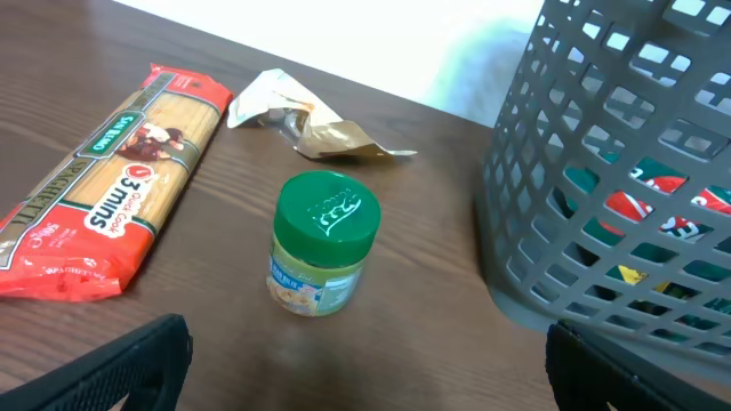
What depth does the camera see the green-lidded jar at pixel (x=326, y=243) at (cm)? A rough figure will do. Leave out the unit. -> 21
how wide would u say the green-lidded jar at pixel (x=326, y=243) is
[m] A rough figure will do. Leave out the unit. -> 0.06
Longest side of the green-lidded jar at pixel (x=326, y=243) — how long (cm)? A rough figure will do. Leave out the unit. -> 10
